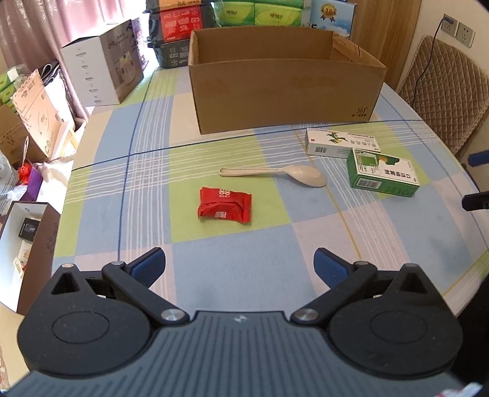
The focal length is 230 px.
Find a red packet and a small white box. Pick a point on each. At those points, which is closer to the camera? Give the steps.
Red packet: at (218, 203), depth ≈ 26.8 cm
Small white box: at (321, 142), depth ≈ 32.6 cm
Comparison: 26.8 < 32.6
Closer: red packet
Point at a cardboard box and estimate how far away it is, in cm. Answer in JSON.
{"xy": [253, 76], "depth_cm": 29.4}
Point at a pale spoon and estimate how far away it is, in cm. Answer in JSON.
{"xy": [306, 174], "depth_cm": 29.9}
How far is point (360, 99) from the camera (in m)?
0.347
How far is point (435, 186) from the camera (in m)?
0.303
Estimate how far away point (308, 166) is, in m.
0.331
